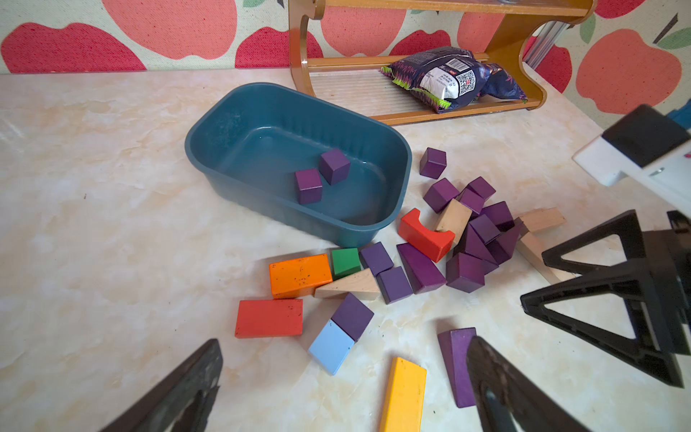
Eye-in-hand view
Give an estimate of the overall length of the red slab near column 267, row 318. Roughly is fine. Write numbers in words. two inches
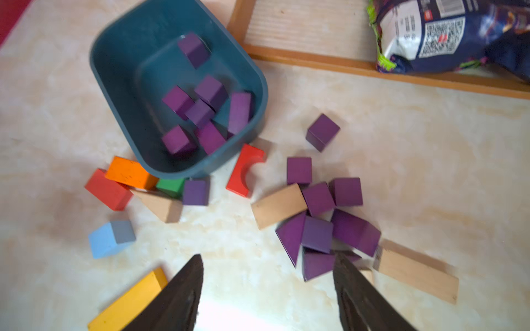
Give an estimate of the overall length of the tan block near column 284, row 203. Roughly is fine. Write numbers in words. two inches
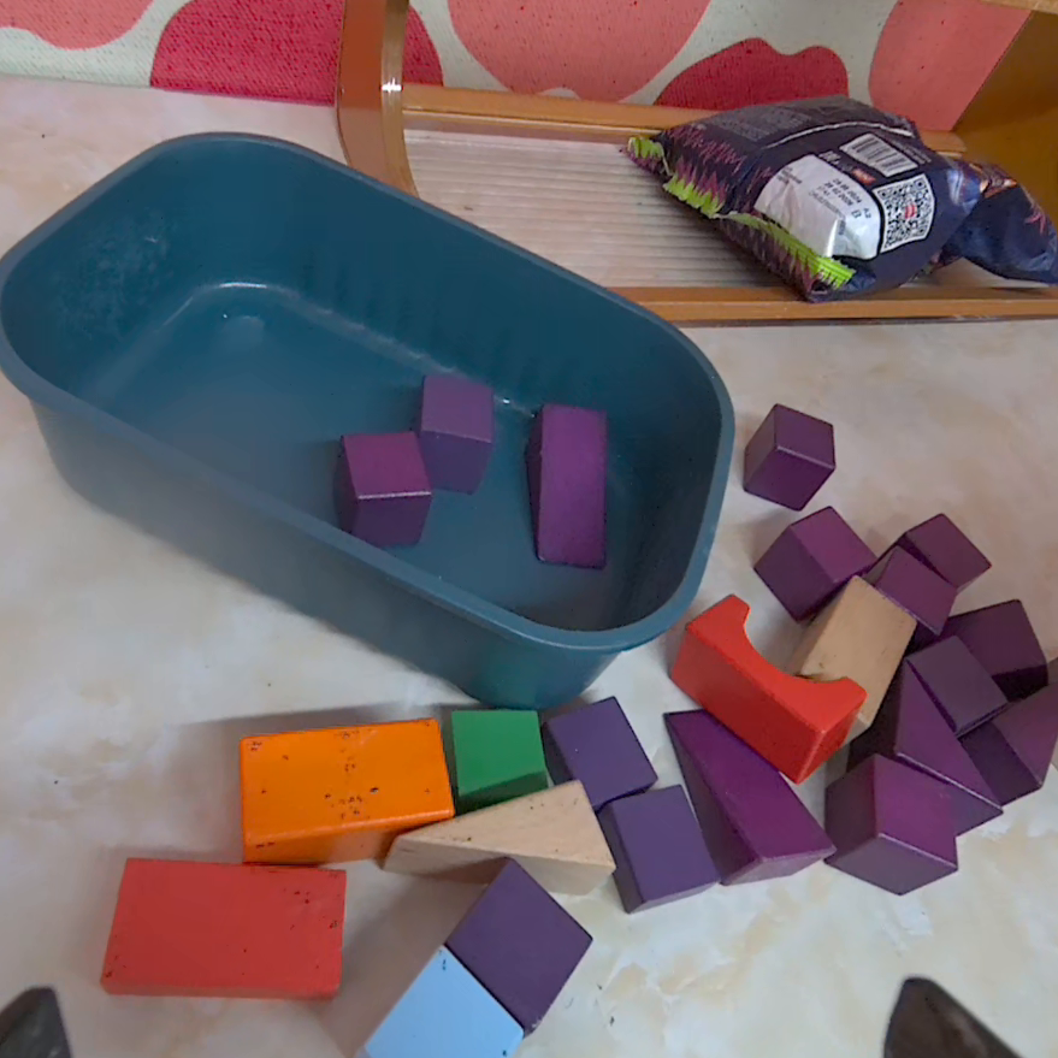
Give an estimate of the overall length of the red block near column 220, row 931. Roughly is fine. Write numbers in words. two inches
